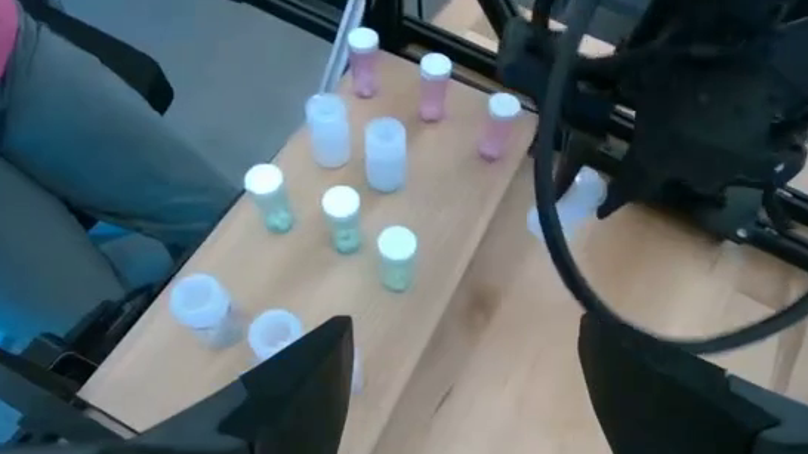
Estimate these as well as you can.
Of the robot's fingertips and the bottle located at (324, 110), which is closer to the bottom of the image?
The robot's fingertips are closer to the bottom edge than the bottle located at (324, 110).
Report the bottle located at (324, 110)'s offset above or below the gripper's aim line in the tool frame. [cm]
The gripper should go 3.3 centimeters up.
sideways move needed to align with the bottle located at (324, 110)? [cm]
Close to 10.2 centimeters to the left.
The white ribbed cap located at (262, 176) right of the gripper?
No.
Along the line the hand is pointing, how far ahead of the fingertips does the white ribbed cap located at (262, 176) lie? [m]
Around 0.250 meters forward.
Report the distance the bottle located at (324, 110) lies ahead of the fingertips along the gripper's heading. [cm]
30.5 centimeters from the fingertips.
